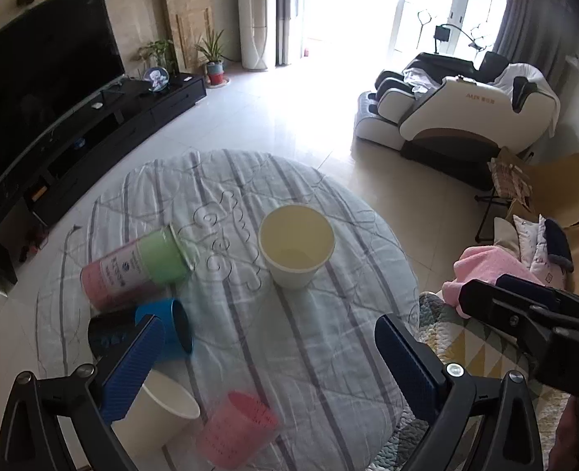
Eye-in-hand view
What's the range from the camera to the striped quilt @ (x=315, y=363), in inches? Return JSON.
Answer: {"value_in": 10.0}
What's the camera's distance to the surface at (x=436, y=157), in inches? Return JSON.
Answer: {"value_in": 56.8}
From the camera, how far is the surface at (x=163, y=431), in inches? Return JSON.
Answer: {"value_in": 6.3}
